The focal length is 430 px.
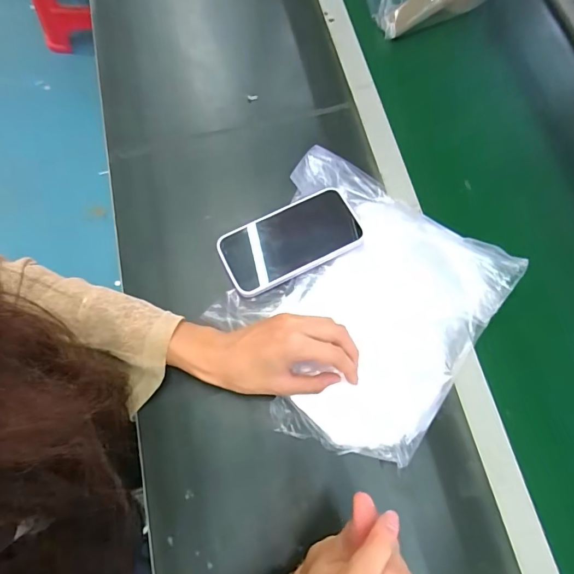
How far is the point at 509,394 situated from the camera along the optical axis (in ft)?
1.683

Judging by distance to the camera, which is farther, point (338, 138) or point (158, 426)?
point (338, 138)

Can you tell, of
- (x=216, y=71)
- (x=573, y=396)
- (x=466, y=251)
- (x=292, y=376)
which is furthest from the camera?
(x=216, y=71)

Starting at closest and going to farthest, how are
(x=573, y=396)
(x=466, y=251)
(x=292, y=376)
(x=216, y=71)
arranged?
1. (x=292, y=376)
2. (x=466, y=251)
3. (x=573, y=396)
4. (x=216, y=71)

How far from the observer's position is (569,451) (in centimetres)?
47.8

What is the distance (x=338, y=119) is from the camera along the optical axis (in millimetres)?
529

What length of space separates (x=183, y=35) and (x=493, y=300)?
1.614 feet

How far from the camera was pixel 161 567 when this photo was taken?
36.1cm

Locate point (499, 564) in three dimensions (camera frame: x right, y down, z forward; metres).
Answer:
(0.181, 0.235, 0.363)

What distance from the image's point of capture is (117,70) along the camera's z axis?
535 millimetres

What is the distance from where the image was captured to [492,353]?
520 mm

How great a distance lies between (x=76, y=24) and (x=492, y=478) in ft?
5.346

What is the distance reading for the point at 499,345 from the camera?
0.516 meters

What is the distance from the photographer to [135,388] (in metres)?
0.403

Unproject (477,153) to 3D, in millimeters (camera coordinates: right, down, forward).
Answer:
(258, -181, 580)

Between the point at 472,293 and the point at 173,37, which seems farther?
the point at 173,37

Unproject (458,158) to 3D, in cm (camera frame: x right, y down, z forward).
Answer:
(23.3, -17.4, 58.0)

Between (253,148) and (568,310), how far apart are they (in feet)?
1.370

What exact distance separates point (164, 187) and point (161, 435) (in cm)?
29.6

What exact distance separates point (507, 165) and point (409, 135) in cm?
13.4

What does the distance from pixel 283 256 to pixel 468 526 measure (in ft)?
0.986

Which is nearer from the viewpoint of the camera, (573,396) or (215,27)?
(573,396)

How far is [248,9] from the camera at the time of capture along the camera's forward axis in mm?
560
